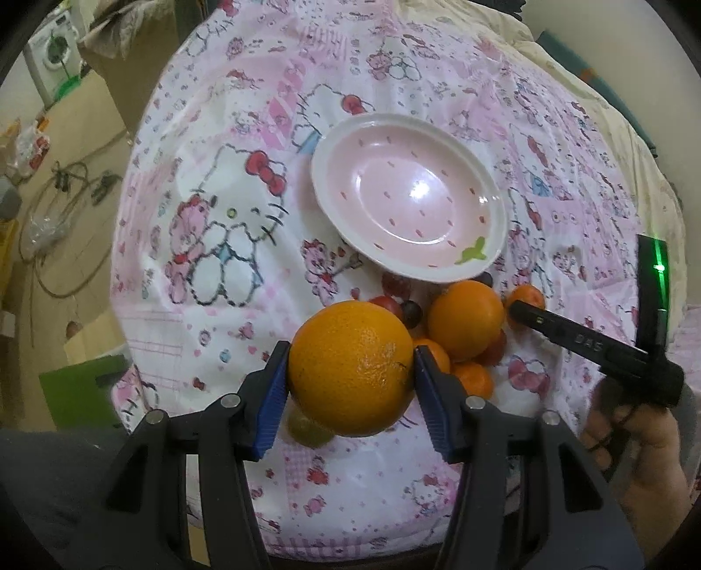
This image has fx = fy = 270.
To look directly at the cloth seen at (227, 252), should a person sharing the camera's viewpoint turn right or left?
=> Left
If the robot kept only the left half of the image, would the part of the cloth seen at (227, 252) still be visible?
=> Yes
